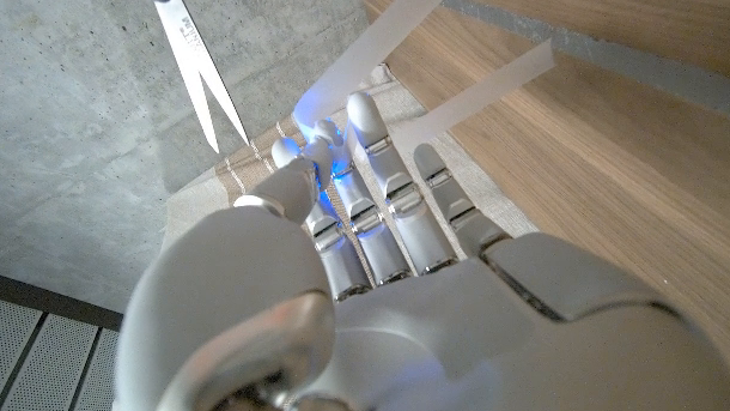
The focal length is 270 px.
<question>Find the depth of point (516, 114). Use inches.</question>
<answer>approx. 13.6 inches</answer>
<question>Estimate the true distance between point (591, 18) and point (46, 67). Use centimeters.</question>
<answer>approx. 108.2 centimeters</answer>
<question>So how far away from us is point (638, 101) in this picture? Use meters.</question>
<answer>approx. 0.202 meters</answer>
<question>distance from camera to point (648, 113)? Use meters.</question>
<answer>approx. 0.200 meters</answer>
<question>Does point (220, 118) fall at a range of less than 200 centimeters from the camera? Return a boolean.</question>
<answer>true</answer>
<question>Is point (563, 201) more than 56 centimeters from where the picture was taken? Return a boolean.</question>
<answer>false</answer>
